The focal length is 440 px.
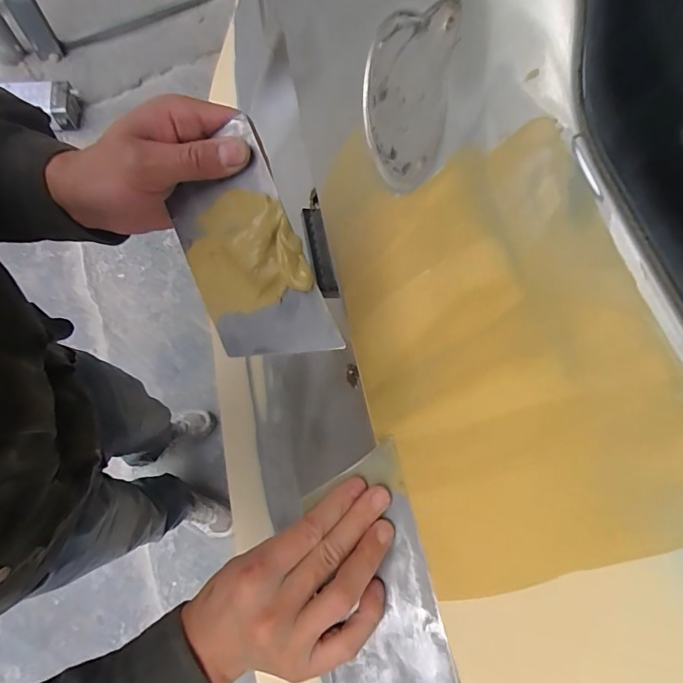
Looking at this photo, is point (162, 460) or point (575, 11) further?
point (162, 460)

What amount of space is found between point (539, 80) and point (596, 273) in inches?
3.59

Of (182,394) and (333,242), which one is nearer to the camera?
(333,242)

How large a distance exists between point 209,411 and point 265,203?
1.29 m

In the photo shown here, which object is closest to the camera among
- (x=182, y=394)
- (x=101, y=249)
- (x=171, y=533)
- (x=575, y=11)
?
(x=575, y=11)

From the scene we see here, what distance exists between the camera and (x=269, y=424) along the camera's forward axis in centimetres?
56.9

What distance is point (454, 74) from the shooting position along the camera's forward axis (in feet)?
0.78

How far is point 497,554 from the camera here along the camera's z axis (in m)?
0.22

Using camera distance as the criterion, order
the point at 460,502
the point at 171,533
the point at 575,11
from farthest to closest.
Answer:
the point at 171,533
the point at 460,502
the point at 575,11

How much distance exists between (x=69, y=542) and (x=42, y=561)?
54 millimetres

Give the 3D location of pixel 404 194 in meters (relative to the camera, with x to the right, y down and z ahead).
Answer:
(0.040, -0.092, 0.276)

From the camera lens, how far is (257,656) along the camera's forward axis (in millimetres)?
266

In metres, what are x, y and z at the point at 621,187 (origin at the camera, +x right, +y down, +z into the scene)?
(0.108, -0.059, 0.169)

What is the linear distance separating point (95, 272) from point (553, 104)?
5.681ft

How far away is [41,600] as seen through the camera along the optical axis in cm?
130.6

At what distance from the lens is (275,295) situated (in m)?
0.25

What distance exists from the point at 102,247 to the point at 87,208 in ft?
5.12

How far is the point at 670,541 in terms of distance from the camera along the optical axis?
0.15m

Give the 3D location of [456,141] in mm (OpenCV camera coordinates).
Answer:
(61, -106, 234)

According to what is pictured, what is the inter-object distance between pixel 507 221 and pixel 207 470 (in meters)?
1.33

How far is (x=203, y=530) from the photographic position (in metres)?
1.27

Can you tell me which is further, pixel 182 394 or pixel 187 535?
pixel 182 394

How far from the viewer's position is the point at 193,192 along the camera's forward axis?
267 mm
